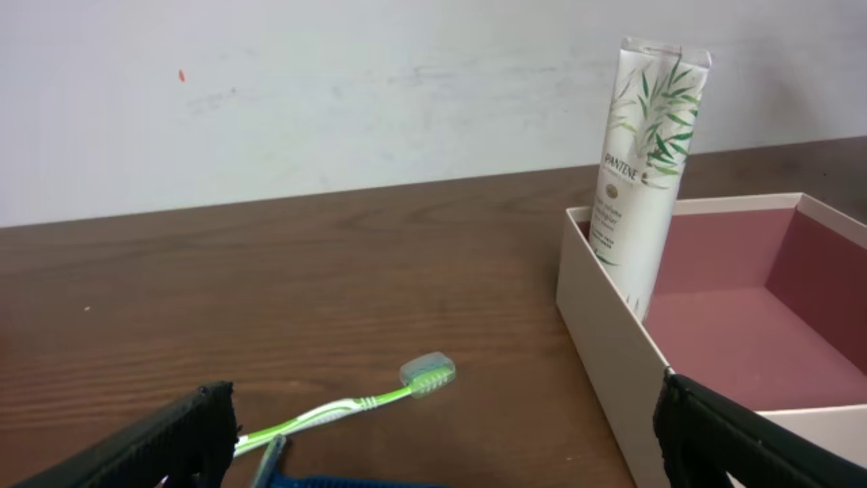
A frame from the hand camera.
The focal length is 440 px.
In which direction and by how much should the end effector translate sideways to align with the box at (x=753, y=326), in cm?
right: 25.4 centimeters
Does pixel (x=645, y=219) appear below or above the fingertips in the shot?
above
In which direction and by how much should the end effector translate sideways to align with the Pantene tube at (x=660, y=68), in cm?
right: 12.5 centimeters
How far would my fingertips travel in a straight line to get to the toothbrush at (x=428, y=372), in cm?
approximately 22.7 centimeters
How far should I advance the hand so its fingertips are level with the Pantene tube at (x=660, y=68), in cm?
approximately 19.3 centimeters
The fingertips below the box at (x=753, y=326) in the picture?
yes
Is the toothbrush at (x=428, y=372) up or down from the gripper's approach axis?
down
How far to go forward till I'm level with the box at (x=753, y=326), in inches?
approximately 8.5 inches
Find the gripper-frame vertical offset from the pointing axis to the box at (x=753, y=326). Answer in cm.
down: 14.0 centimeters
